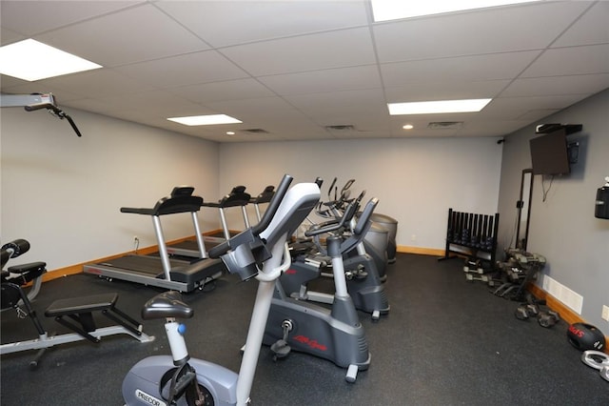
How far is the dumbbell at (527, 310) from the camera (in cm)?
296.7
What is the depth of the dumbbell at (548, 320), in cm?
278.3
